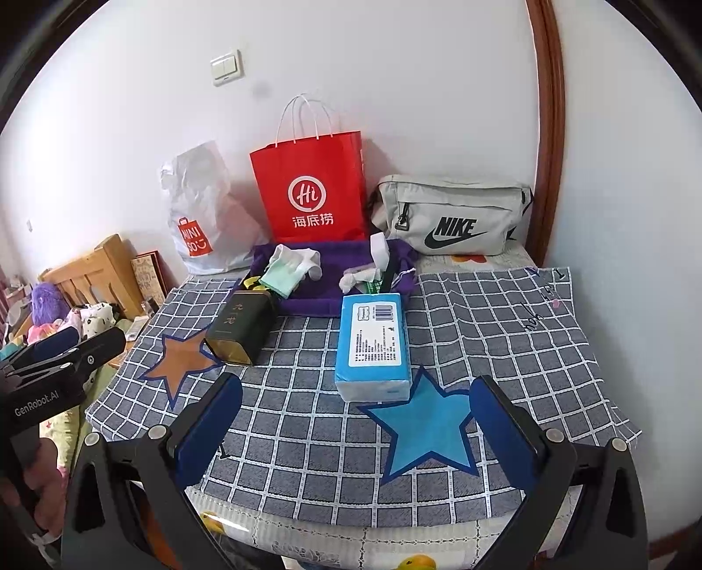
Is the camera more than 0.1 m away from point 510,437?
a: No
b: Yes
a
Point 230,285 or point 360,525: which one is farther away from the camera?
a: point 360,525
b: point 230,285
b
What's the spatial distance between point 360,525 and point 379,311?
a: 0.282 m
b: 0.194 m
a
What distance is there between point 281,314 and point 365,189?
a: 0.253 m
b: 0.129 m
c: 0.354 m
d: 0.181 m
c
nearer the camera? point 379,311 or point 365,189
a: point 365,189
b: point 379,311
b
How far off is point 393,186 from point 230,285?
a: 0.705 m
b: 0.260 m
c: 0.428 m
c
